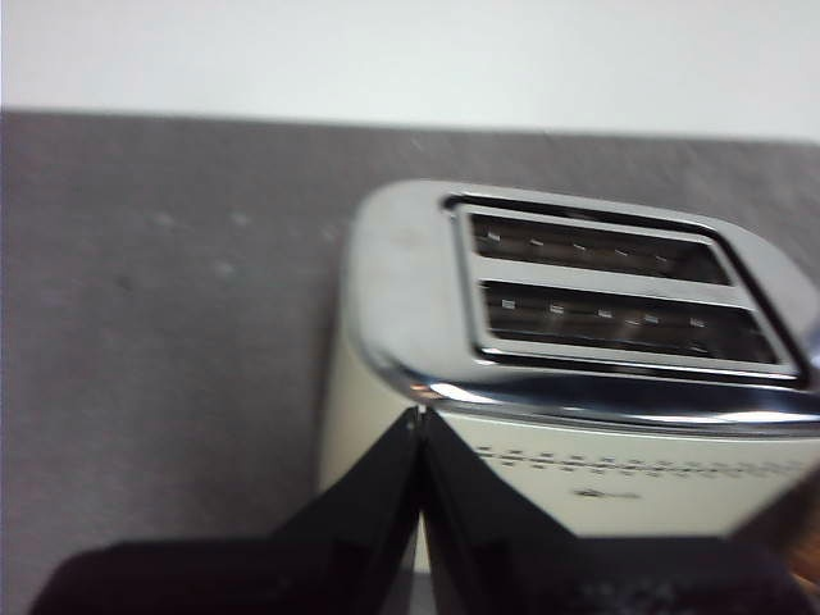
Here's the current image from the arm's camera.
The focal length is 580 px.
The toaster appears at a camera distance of 23.9 cm.
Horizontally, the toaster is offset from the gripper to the right.
